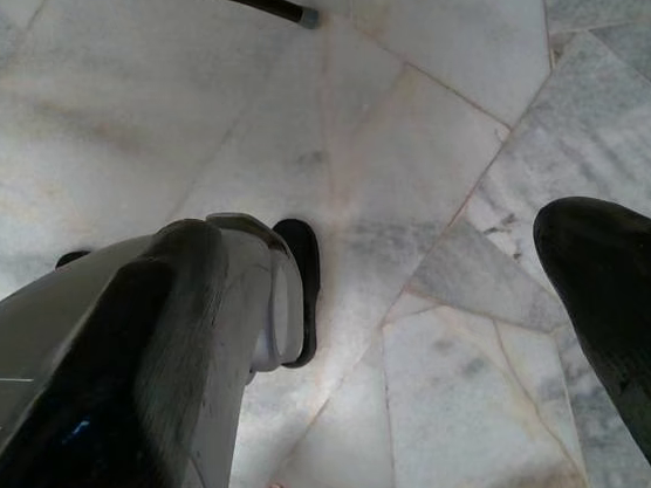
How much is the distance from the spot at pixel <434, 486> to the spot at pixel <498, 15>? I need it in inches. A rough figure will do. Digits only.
25
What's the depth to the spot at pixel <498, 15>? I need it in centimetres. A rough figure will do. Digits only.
61
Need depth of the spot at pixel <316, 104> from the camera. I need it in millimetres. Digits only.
623
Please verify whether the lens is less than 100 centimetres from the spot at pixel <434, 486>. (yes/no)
yes
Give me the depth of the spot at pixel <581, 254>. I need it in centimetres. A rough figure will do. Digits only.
8
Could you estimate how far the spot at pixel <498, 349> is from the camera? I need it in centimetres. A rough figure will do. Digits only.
63
